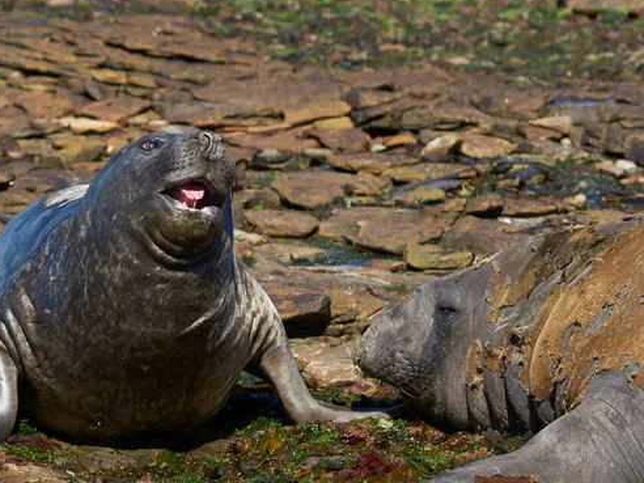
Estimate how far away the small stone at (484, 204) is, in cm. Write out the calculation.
Opposite edges: (465, 206), (504, 206)
Real size: about 37.6 cm
Apparent size = 504 - 465 = 39 px
Focal length: about 1270 px
Distance from the camera = focal length * real size / apparent size = 1270 * 37.6 / 39 = 1224.4 cm
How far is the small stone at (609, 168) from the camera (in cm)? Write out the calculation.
Opposite edges: (596, 168), (624, 170)
Real size: about 30.9 cm
Apparent size = sqrt((624 - 596)^2 + (170 - 168)^2) = 28 px
Distance from the camera = focal length * real size / apparent size = 1270 * 30.9 / 28 = 1401.5 cm
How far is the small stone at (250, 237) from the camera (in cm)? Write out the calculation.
Opposite edges: (233, 235), (267, 241)
Real size: about 31.4 cm
Apparent size = sqrt((267 - 233)^2 + (241 - 235)^2) = 35 px
Distance from the camera = focal length * real size / apparent size = 1270 * 31.4 / 35 = 1139.4 cm
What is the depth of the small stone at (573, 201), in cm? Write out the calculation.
Opposite edges: (563, 205), (586, 197)
Real size: about 23.9 cm
Apparent size = sqrt((586 - 563)^2 + (205 - 197)^2) = 24 px
Distance from the camera = focal length * real size / apparent size = 1270 * 23.9 / 24 = 1264.7 cm
